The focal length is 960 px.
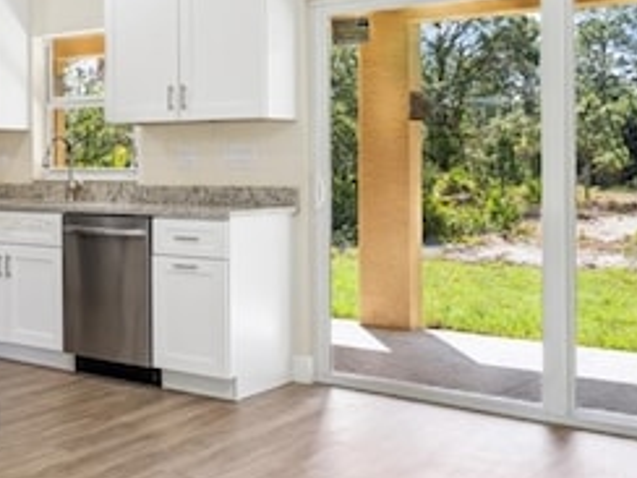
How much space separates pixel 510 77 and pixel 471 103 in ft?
0.69

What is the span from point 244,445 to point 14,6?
3.41 meters

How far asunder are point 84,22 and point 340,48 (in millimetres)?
1739

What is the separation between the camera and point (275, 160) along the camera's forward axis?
516 centimetres

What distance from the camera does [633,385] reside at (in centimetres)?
452

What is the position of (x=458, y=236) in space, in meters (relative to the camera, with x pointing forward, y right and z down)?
(4.81, 0.63, -0.02)

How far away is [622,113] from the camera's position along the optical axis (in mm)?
4401

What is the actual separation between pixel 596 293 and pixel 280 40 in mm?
1875

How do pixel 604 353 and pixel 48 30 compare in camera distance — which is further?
pixel 48 30

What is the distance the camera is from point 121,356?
495 centimetres

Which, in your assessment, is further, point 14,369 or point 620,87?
point 14,369

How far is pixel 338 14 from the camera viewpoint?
5.00 metres

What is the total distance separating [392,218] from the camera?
4974 millimetres

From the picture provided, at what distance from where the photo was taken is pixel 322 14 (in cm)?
501

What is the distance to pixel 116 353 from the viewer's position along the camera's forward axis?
16.3 ft

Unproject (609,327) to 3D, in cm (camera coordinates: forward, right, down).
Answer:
(452, 121, 37)

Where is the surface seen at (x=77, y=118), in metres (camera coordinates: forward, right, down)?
(6.05, -1.55, -0.77)

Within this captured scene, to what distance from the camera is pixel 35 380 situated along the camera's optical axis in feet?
16.3

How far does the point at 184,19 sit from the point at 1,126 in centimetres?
163

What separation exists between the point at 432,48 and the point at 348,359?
1.62 meters
